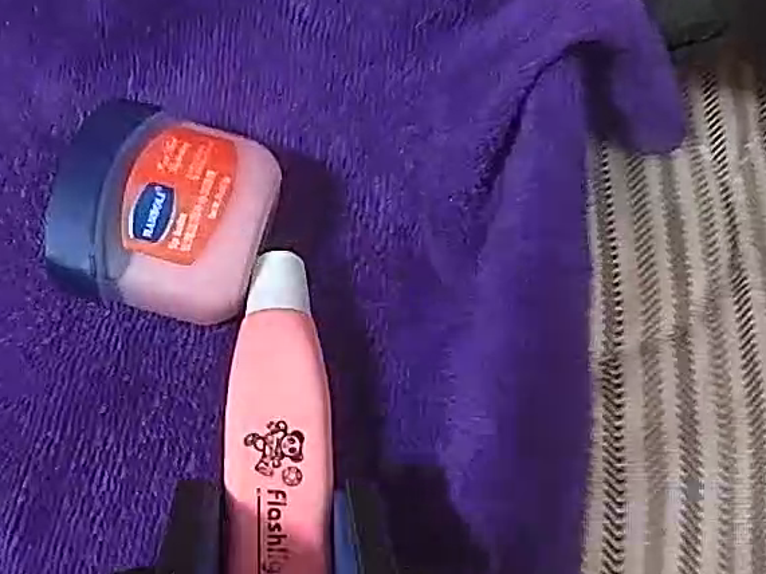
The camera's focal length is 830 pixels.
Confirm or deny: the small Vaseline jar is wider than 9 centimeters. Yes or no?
No.
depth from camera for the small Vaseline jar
Around 13.2 centimeters.
